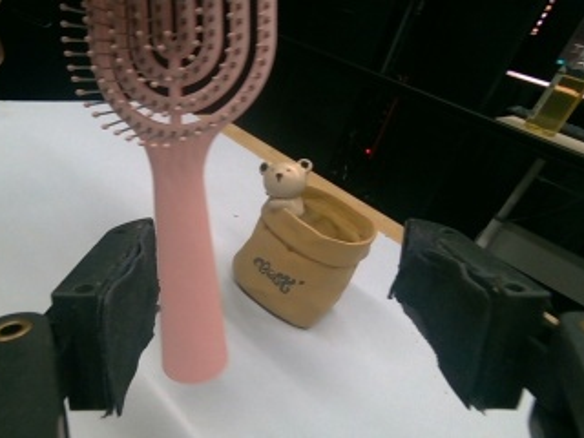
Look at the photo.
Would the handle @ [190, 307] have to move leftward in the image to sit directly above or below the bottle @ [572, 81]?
no
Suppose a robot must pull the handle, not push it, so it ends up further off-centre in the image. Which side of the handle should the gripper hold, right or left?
left
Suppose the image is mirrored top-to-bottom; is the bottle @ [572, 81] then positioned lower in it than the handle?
yes
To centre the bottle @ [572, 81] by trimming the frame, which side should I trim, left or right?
left
